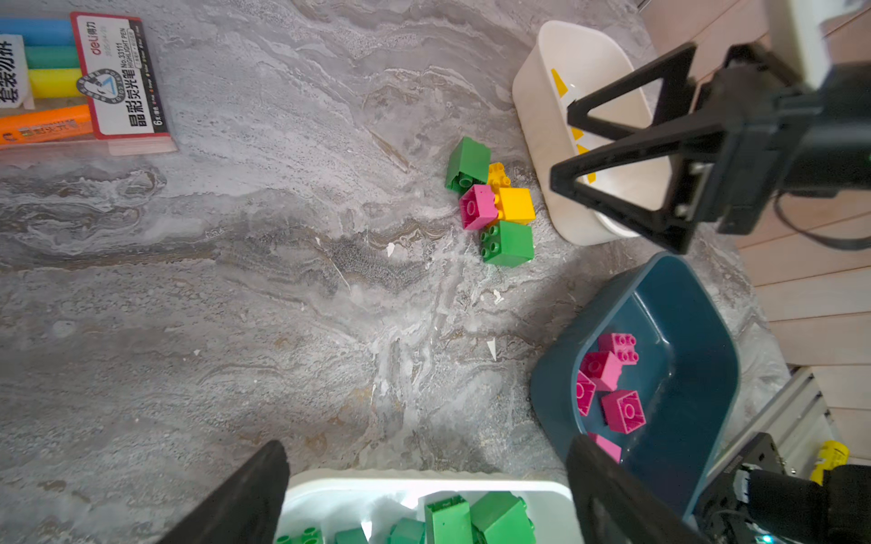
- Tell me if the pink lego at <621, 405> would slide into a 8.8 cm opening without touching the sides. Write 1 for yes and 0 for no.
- 1
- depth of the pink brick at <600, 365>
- Around 30.8 cm.
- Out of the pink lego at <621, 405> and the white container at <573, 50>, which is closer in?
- The pink lego is closer.
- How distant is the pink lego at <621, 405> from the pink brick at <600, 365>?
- My estimate is 4.9 cm.
